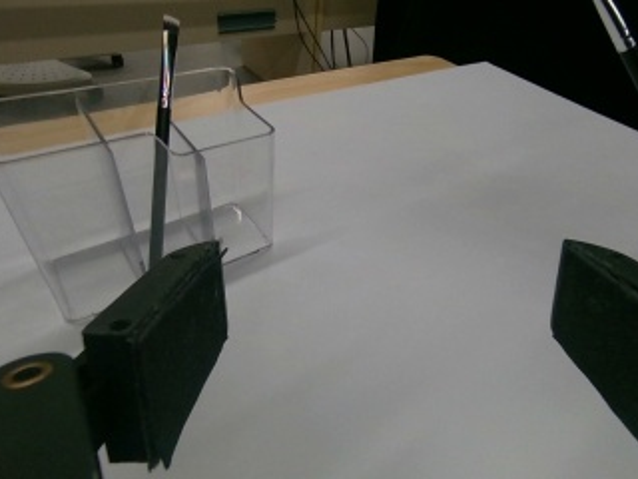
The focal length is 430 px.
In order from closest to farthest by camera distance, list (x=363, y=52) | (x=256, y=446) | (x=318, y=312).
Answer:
(x=256, y=446) → (x=318, y=312) → (x=363, y=52)

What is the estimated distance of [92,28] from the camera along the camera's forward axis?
49.04 inches

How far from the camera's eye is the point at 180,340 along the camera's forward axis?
79 millimetres

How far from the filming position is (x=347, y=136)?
420 millimetres

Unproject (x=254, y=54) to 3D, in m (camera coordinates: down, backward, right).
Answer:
(-0.851, -2.014, -0.295)

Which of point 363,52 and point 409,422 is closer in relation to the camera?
point 409,422

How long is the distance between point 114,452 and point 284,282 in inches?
7.93

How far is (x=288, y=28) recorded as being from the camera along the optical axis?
1.576 meters

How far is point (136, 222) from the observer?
0.223 metres

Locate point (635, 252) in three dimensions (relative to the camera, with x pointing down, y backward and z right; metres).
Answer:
(0.010, -0.318, 0.244)

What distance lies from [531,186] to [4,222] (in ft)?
1.338

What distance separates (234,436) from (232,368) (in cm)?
3.6

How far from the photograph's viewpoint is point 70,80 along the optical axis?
5.288 ft

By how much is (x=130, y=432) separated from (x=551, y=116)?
55.9cm

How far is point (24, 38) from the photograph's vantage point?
117.6cm

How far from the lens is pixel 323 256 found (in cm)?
29.2

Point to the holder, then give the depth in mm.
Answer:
(124, 190), 209 mm

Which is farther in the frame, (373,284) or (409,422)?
(373,284)
